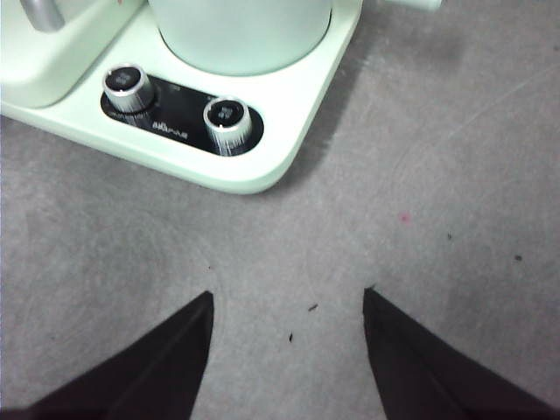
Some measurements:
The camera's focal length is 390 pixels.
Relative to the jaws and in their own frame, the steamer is 1.3 inches left, 3.5 inches up and 8.4 inches forward.
